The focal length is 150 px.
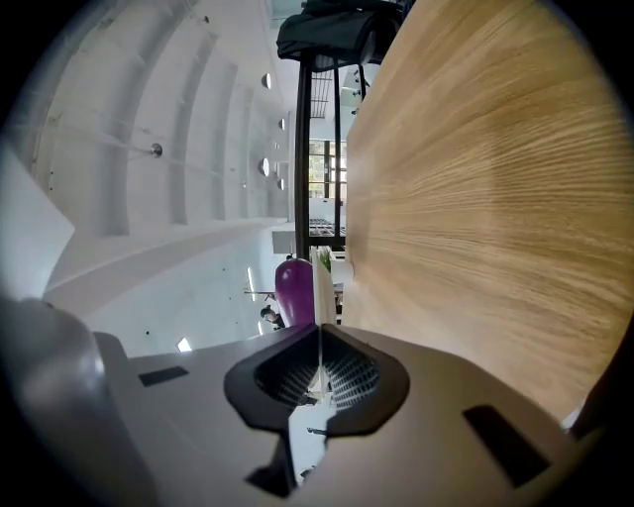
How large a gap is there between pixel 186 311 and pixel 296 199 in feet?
12.344

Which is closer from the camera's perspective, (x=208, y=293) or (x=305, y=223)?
(x=305, y=223)

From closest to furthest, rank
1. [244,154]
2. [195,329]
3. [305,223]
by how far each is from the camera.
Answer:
[305,223], [195,329], [244,154]

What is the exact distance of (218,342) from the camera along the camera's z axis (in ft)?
11.753

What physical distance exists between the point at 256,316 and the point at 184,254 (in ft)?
18.298

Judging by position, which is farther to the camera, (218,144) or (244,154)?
(244,154)

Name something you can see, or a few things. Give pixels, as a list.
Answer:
- thin white plate [324, 288]
- eggplant [292, 288]

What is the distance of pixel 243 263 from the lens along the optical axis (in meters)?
5.389

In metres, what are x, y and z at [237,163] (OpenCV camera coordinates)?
(-3.102, -3.309, 4.750)

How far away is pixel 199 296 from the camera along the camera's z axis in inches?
122.53

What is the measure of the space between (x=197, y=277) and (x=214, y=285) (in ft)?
2.521

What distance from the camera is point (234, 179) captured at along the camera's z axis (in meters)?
4.673

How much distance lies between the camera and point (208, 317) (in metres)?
3.358

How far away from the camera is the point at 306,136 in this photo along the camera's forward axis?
2.305 feet

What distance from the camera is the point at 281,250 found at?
571.5cm

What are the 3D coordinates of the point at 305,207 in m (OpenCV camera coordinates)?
(-0.078, -0.244, 0.805)

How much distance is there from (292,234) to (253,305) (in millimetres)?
3389

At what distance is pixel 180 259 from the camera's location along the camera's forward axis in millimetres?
1144
